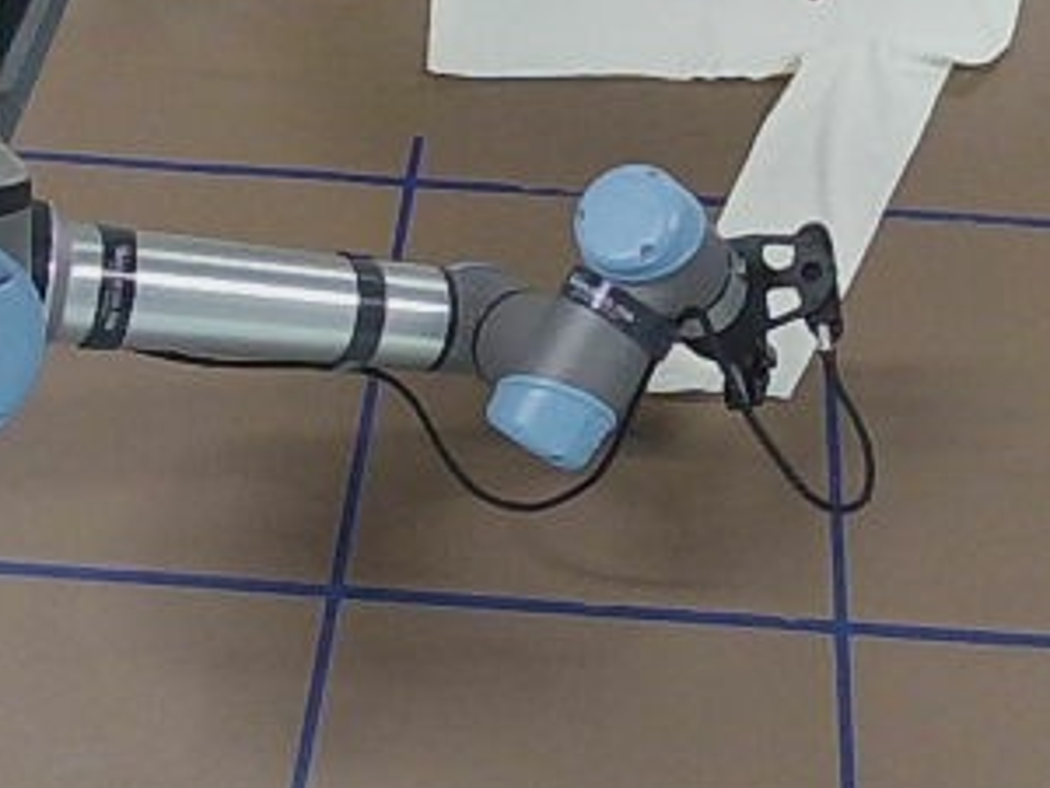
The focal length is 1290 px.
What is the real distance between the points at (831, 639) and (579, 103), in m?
0.577
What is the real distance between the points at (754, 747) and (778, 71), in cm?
66.0
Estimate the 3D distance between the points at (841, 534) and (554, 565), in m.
0.235
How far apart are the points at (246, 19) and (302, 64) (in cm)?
9.6
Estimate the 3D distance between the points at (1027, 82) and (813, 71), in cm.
22.7
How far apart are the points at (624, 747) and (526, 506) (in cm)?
20.4
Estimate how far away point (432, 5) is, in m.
1.389
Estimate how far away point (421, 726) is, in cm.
96.2
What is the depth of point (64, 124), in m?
1.291
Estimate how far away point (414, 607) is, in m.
1.015
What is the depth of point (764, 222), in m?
1.225
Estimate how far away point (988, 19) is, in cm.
137.6
